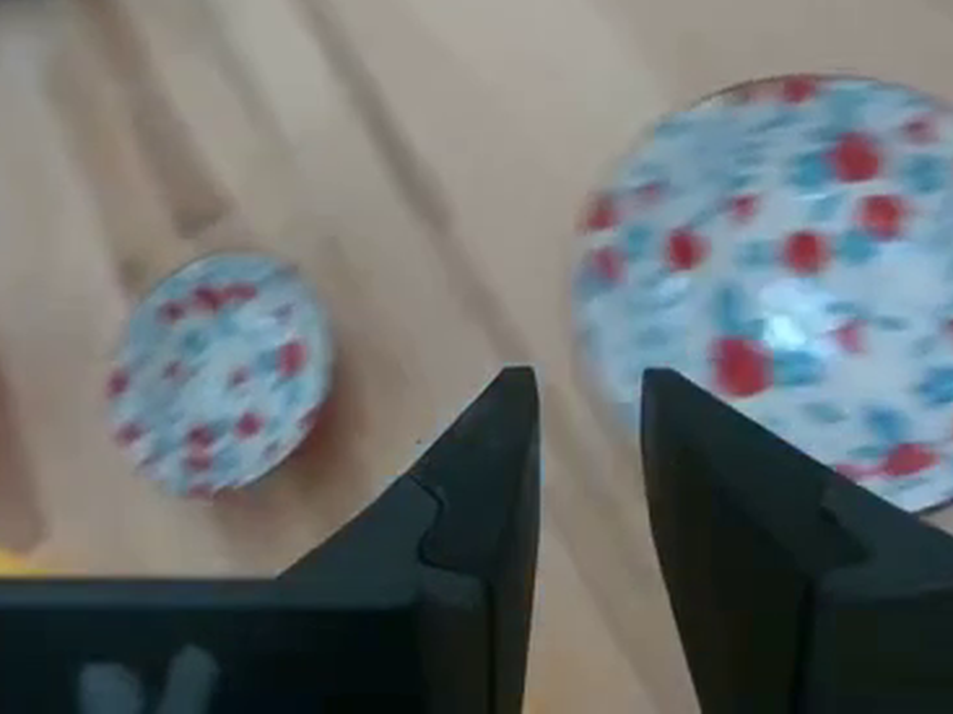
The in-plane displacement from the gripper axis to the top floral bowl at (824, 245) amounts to 8.1 centimetres to the right and 2.7 centimetres down.
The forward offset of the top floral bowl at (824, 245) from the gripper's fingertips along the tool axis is 13.1 centimetres.
